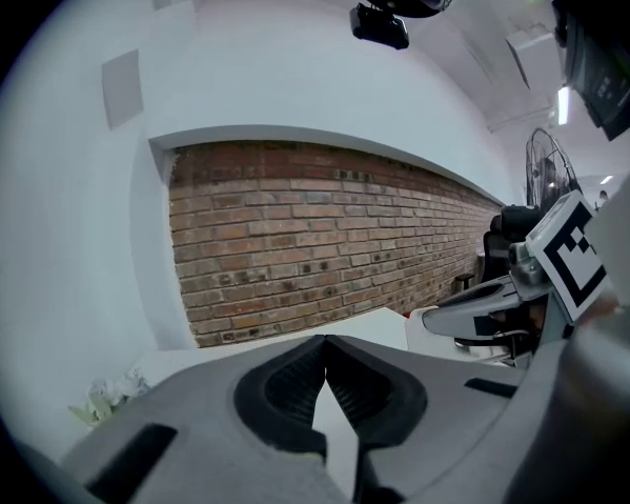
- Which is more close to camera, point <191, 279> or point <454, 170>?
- Point <191, 279>
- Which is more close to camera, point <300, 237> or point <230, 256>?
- Point <230, 256>
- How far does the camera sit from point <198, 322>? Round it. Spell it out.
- Twenty inches
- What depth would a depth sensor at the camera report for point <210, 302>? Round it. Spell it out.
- Twenty-one inches
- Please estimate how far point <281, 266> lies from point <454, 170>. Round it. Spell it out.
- Fifty-two inches
